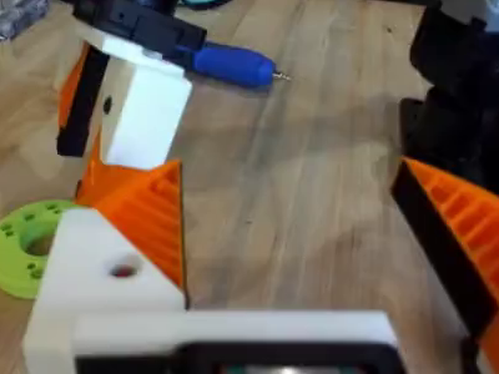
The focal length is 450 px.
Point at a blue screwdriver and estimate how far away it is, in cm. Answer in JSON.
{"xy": [238, 66], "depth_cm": 56.2}
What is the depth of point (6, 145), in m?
0.477
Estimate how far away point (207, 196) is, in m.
0.421
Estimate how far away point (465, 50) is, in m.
0.360
